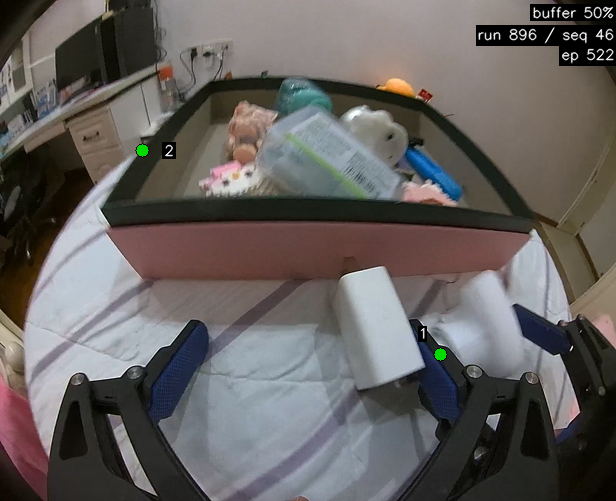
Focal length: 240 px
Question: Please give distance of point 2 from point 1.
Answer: 190 millimeters

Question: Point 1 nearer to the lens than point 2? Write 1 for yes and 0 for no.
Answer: 1

